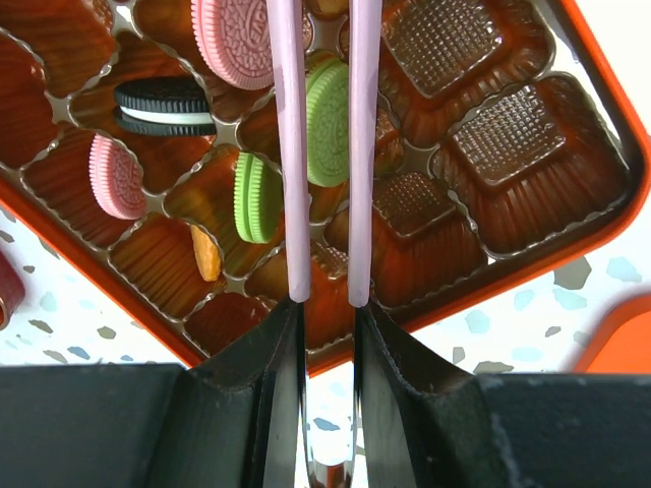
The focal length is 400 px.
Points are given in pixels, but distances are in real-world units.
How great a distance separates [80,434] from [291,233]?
0.075m

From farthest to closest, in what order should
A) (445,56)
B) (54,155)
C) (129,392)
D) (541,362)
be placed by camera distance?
(541,362) > (54,155) > (445,56) > (129,392)

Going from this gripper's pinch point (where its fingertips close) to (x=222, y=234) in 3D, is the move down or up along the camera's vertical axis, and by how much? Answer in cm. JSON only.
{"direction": "up", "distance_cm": 2.4}

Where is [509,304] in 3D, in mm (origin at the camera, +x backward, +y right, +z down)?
(-193, 85, 26)

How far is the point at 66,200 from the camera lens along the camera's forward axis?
6.45 inches

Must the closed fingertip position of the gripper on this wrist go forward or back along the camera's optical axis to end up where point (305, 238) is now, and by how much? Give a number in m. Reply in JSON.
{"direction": "back", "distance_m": 0.045}

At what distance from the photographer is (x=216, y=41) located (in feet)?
0.390

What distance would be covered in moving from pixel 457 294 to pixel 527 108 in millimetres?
73

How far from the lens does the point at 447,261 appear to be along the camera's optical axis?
0.143 meters

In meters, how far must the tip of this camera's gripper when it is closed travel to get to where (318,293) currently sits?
0.013

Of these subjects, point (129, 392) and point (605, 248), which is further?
point (605, 248)

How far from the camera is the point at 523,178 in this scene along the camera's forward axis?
0.149m

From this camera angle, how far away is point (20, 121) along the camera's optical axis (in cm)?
16.6

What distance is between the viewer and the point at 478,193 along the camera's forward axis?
0.500 ft

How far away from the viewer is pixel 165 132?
13.5cm

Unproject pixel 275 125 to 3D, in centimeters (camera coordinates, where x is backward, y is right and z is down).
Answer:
(-13.5, -2.0, -4.2)

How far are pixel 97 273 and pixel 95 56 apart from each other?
0.279ft

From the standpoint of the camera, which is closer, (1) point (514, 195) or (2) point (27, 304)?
(1) point (514, 195)

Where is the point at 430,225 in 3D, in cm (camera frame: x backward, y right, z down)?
(-17.2, 4.2, -1.1)

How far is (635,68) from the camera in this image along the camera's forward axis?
0.135 m

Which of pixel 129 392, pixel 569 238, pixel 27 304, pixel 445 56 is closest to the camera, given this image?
pixel 129 392

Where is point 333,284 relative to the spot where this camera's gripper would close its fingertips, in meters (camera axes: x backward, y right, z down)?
(-0.011, 0.001, -0.004)

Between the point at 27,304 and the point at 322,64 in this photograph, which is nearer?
the point at 322,64

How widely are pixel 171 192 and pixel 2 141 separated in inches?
2.99

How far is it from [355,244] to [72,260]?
12.6 centimetres

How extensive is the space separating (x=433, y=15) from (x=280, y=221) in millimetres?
91

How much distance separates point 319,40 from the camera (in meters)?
0.112
